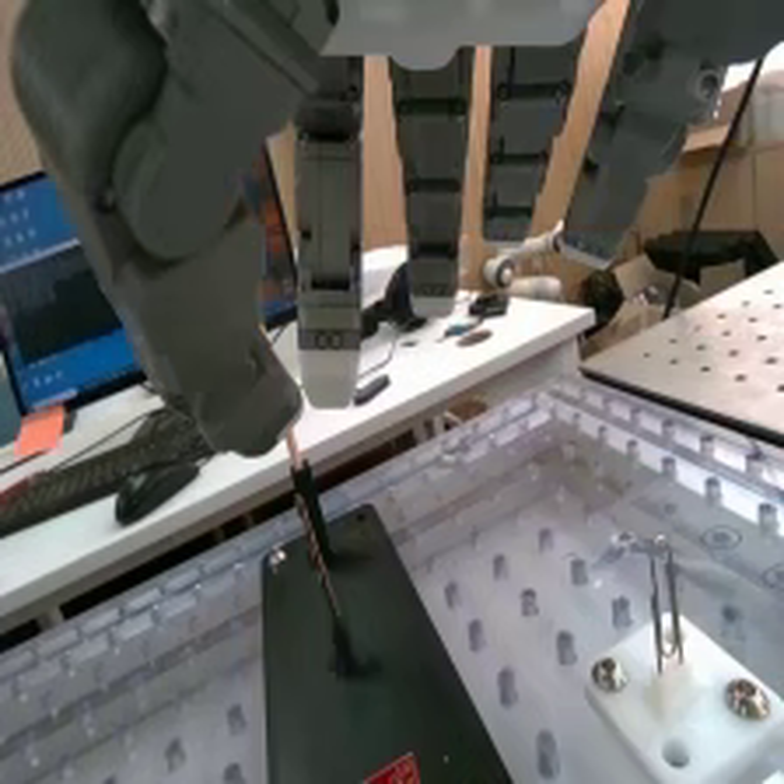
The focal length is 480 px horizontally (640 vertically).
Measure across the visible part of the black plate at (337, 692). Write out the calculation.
True size ≈ 6.7 cm
Opposite edges: (267, 728), (439, 641)
Size in pixels = √((439 - 267)² + (728 - 641)²) = 193 px
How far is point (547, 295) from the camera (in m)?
2.561
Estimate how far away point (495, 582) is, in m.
0.214
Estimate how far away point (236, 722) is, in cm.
19.3
